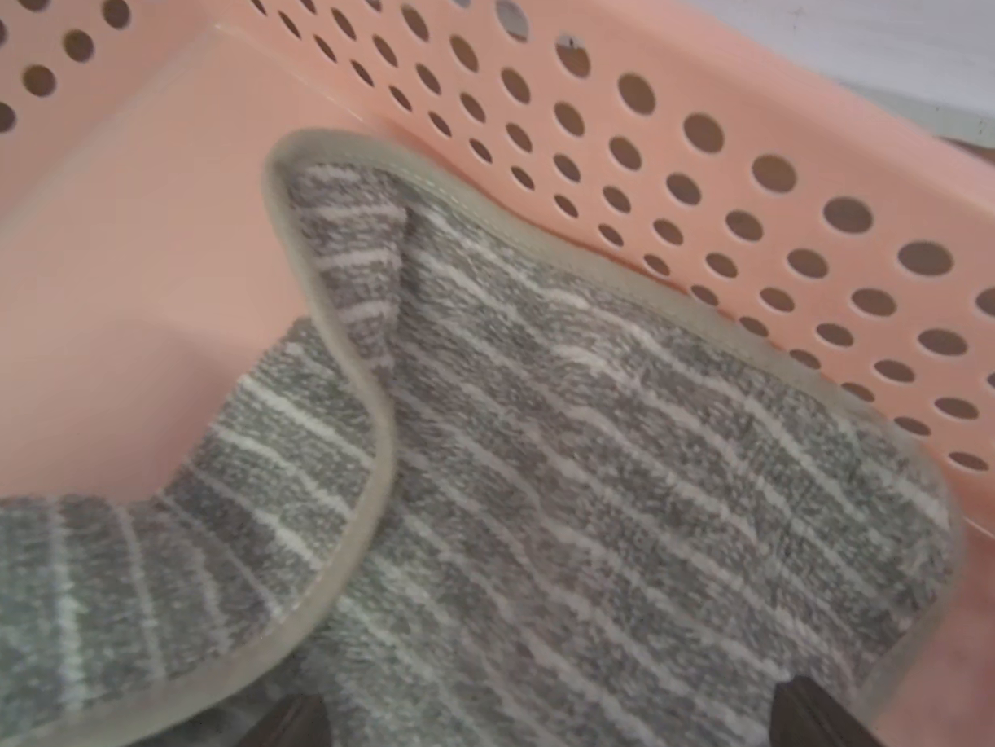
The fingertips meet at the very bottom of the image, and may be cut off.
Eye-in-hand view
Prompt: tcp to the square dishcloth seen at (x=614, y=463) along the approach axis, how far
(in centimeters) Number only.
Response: 5.1

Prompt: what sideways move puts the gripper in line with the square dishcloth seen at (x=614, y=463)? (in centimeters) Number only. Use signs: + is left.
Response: -2.1

